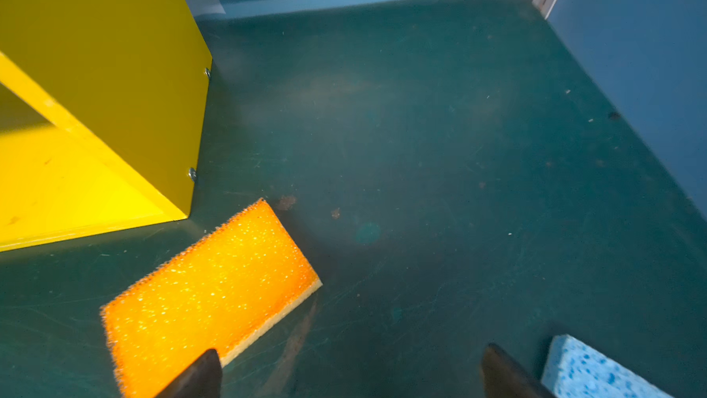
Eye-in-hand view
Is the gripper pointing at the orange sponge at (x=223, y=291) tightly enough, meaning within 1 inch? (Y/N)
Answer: N.
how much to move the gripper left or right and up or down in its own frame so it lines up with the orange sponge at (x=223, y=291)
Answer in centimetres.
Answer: Left 7.2 centimetres; down 2.6 centimetres.
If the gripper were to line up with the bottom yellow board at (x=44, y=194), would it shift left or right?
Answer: Left.
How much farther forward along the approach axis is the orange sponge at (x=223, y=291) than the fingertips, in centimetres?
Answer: 6.2 centimetres.
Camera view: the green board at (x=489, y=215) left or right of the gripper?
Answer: Right.
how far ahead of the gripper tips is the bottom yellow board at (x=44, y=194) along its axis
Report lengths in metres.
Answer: 0.137 metres.
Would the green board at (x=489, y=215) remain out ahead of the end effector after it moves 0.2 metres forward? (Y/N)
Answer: N.
